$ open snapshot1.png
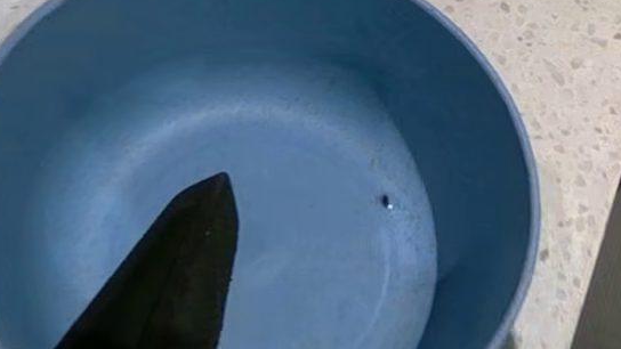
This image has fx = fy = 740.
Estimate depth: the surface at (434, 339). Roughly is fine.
18 cm

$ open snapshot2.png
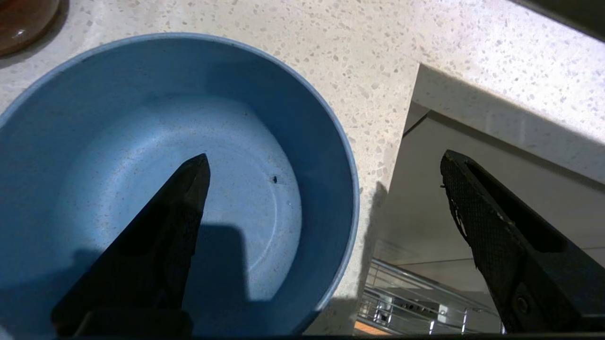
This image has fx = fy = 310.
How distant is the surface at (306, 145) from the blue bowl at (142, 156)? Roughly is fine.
8 cm

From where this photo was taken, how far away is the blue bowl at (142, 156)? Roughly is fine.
15 cm

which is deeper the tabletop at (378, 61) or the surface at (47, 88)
The tabletop at (378, 61)

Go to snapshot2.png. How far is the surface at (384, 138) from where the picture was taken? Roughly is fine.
18 cm

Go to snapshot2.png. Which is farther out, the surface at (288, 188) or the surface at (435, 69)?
The surface at (435, 69)

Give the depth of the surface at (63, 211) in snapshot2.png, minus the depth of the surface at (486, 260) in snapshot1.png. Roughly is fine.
-5 cm

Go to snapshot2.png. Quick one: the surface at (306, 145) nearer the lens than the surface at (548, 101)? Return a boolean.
True

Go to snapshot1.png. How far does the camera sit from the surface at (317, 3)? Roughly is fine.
20 cm

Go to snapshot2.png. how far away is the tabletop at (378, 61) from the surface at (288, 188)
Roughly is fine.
10 cm

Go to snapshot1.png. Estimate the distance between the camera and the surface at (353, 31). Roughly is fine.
20 cm

